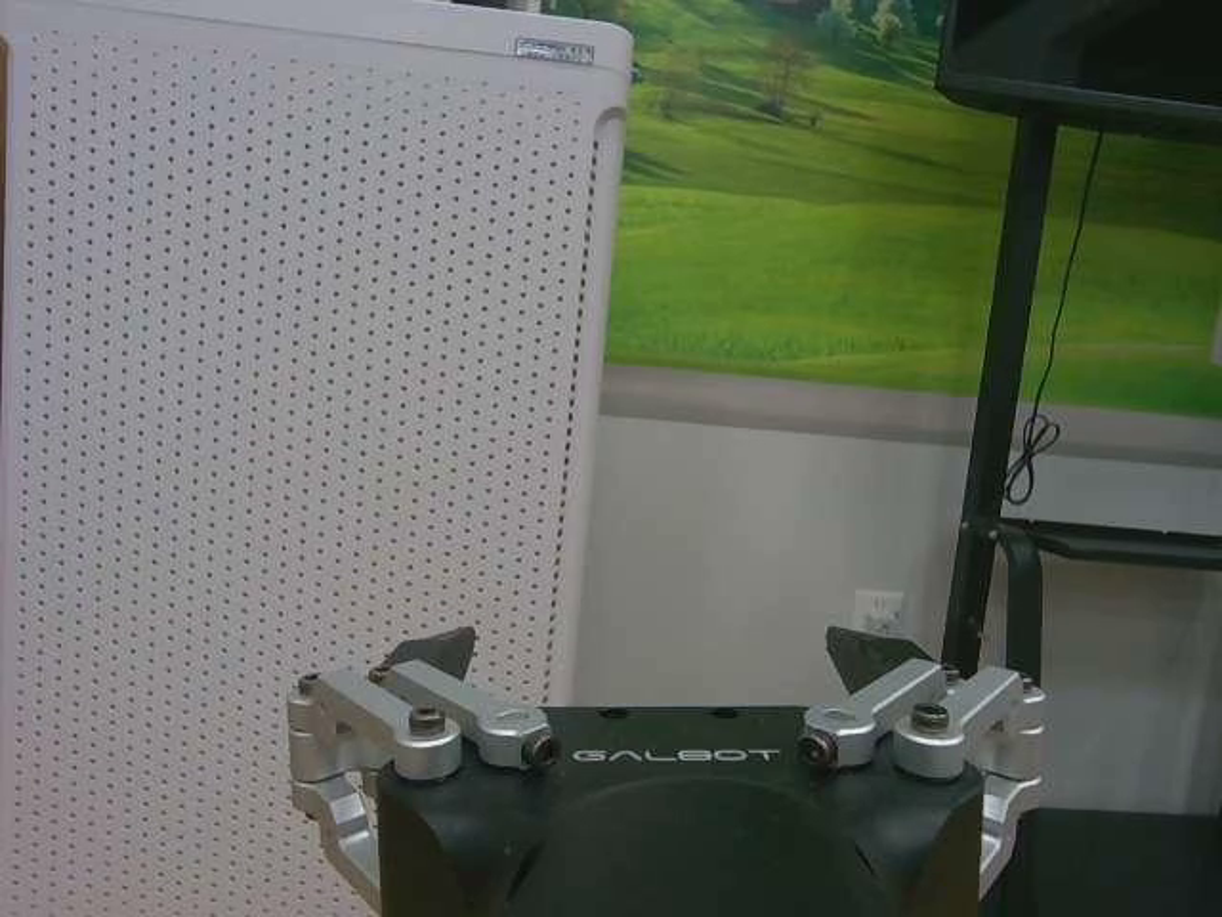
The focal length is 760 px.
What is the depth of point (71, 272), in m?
0.68
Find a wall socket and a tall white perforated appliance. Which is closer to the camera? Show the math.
Wall socket: at (881, 612), depth ≈ 127.9 cm
Tall white perforated appliance: at (308, 230), depth ≈ 68.7 cm
Compare the depths: 68.7 < 127.9
Answer: tall white perforated appliance
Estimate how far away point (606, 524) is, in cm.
126.2
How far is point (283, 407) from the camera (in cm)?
70.2
